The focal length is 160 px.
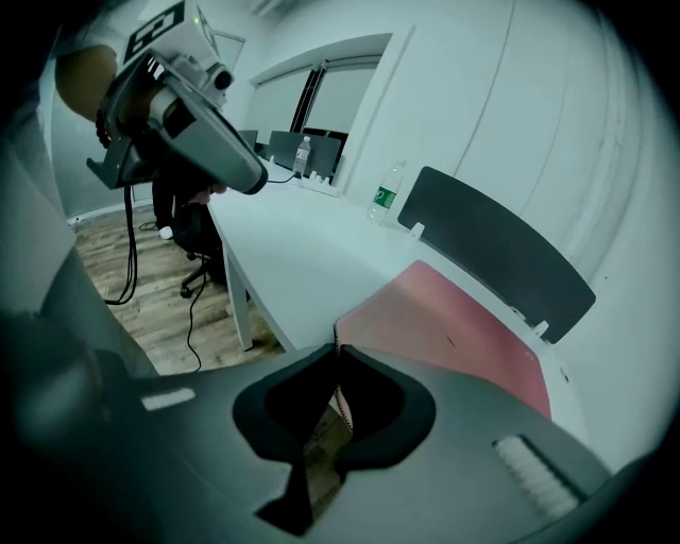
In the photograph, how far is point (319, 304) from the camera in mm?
180

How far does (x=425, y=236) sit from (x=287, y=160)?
1019 millimetres

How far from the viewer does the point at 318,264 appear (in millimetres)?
242

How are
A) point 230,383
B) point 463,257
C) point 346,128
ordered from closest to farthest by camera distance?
point 230,383 → point 463,257 → point 346,128

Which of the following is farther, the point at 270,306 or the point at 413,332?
the point at 413,332

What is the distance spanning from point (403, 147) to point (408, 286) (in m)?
0.677

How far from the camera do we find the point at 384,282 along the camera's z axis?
0.859 ft

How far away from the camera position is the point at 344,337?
154 millimetres

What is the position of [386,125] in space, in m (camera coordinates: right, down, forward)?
(0.219, -0.674, 0.601)

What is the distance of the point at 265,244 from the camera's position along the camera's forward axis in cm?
23.5

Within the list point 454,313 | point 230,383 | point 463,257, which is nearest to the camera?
point 230,383

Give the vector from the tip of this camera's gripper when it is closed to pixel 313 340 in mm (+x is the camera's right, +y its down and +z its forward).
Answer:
(-18, 16, 36)

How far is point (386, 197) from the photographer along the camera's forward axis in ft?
1.557

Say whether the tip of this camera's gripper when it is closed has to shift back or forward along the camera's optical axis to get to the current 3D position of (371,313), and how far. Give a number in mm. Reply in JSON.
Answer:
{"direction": "forward", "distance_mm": 87}

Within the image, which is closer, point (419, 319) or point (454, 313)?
point (419, 319)

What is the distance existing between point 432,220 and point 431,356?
501mm

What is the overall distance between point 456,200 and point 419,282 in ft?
1.220

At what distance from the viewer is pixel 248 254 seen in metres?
0.204

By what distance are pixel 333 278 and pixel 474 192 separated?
1.771ft

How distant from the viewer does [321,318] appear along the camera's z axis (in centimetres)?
16.6

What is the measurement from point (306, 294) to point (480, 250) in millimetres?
574

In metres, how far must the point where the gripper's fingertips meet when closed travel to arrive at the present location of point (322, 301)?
0.081

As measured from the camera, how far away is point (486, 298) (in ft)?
1.235

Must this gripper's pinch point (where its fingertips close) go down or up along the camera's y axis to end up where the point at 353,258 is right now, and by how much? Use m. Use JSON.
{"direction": "up", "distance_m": 0.069}

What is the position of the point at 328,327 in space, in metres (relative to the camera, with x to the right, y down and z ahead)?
(-0.012, 0.062, 0.159)

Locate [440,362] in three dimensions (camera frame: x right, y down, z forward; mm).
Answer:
(122, 116, 159)

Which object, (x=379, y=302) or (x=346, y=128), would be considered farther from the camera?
(x=346, y=128)
